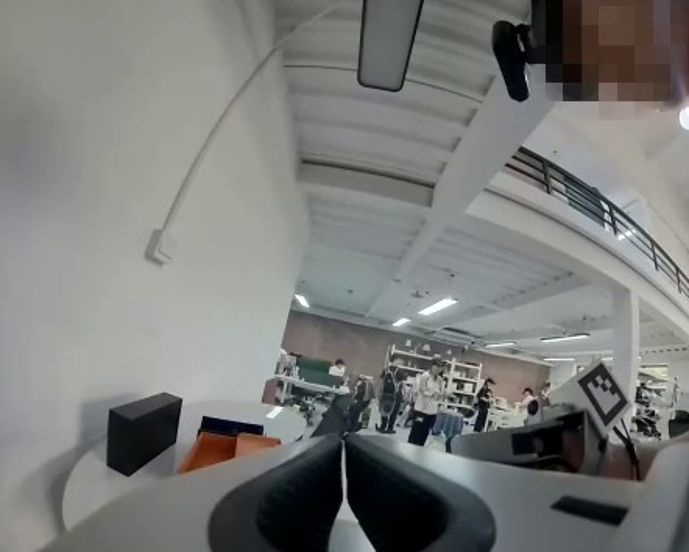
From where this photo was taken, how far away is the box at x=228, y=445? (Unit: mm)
Approximately 552 millimeters.
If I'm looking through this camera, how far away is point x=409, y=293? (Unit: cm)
Approximately 366.0 centimeters.
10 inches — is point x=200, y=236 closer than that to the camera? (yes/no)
No.
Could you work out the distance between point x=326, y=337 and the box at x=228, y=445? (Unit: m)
Approximately 3.584 meters.
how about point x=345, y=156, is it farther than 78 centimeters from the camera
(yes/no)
Yes.
